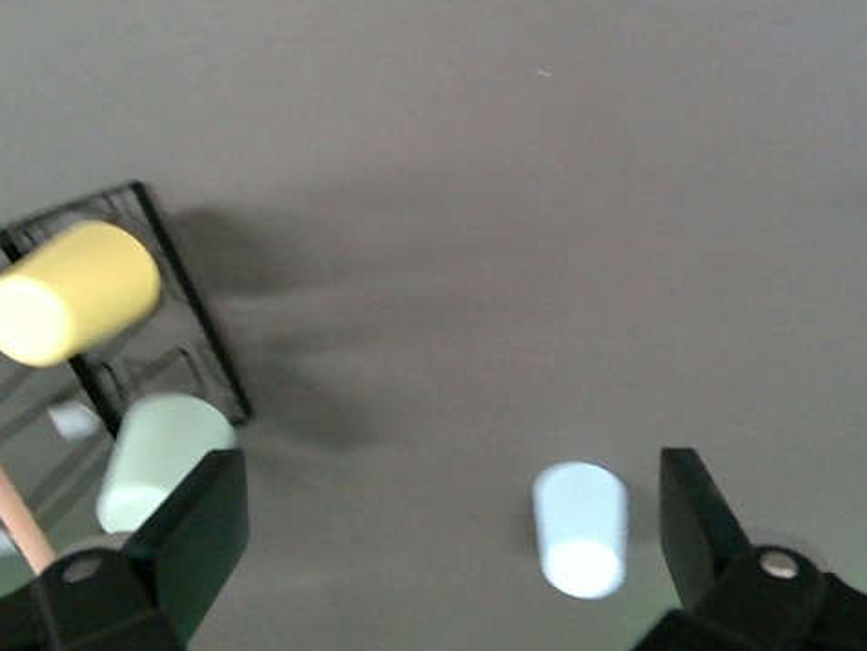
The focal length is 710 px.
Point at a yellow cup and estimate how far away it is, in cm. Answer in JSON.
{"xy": [66, 292], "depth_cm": 43.8}
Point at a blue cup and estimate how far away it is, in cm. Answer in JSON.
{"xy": [583, 526], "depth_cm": 55.5}
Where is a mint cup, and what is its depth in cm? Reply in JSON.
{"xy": [163, 460], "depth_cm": 47.6}
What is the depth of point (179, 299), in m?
0.582
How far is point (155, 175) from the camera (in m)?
0.544
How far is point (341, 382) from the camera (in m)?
0.600
